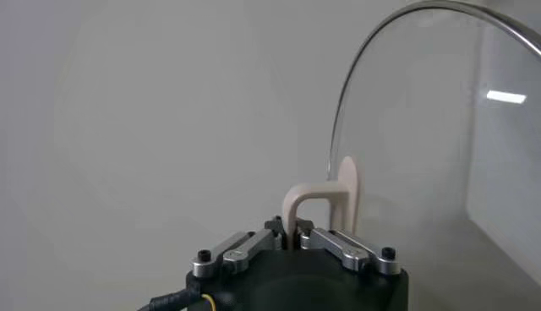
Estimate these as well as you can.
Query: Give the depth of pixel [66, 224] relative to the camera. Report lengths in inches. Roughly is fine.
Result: 30 inches
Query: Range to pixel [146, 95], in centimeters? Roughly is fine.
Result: 63 centimeters
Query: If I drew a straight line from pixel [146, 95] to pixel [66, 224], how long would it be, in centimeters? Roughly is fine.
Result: 44 centimeters
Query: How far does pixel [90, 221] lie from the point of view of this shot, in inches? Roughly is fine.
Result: 29 inches
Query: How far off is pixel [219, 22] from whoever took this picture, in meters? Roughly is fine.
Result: 0.56 meters
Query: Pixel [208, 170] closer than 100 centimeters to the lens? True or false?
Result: true
